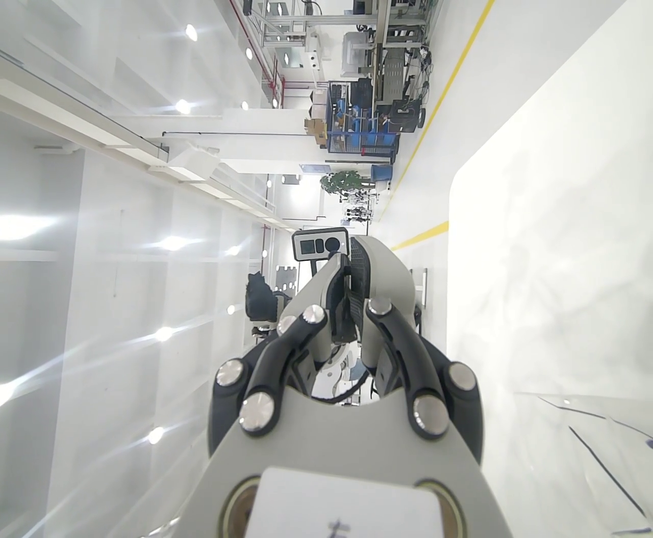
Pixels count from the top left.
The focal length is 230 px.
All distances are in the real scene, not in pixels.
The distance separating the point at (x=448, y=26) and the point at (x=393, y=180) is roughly 3.07 m.
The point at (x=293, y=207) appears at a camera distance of 7.59 m.
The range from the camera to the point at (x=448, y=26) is 2.45 m.
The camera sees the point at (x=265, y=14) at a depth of 3.13 m.
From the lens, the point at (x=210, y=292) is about 5.21 m away.
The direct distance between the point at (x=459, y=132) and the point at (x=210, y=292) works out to 5.61 m.
